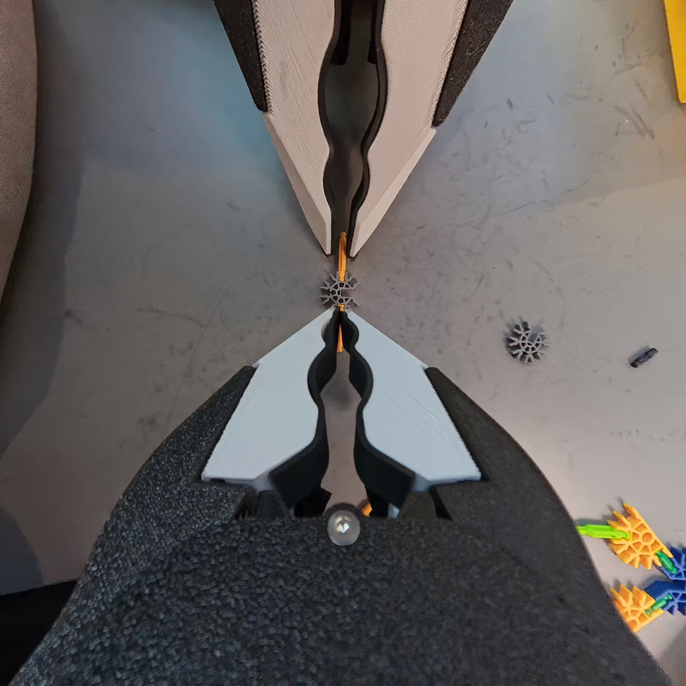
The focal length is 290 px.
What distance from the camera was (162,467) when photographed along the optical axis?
0.066m

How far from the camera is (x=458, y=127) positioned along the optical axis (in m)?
0.154

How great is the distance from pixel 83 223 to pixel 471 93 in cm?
21.7

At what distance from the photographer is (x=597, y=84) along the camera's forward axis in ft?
0.505

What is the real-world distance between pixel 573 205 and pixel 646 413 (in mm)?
126

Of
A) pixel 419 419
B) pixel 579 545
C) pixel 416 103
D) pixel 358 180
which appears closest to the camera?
pixel 579 545

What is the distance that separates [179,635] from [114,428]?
0.159 meters

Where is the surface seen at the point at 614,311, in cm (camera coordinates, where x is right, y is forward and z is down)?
(15.2, 16.2, -1.8)

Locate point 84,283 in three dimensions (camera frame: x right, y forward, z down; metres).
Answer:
(-0.139, 0.155, -0.032)

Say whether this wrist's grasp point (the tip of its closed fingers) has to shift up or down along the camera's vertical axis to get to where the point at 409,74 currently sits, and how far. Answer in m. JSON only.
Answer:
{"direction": "up", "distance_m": 0.075}

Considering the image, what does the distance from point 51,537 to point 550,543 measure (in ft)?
0.792

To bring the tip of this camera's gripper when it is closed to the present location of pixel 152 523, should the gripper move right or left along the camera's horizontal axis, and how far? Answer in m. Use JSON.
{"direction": "left", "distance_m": 0.037}

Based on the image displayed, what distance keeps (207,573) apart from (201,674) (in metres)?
0.011

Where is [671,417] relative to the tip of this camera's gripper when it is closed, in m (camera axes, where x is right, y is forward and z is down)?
(0.189, 0.013, 0.057)

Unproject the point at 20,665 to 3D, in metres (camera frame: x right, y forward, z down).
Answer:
(-0.161, 0.144, 0.161)

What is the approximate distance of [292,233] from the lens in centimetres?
15.6

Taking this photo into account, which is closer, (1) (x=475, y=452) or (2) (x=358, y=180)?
(1) (x=475, y=452)

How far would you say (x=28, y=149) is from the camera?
0.134m

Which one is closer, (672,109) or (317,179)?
(317,179)

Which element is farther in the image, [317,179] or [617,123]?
[617,123]

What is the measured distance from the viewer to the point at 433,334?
0.161 metres

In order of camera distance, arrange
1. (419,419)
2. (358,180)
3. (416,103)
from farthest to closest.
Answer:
(358,180) → (416,103) → (419,419)

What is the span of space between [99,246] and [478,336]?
211 millimetres

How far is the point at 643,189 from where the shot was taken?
0.158 meters

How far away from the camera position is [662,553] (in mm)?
165

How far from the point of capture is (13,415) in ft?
0.518

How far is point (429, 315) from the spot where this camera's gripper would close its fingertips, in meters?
0.049
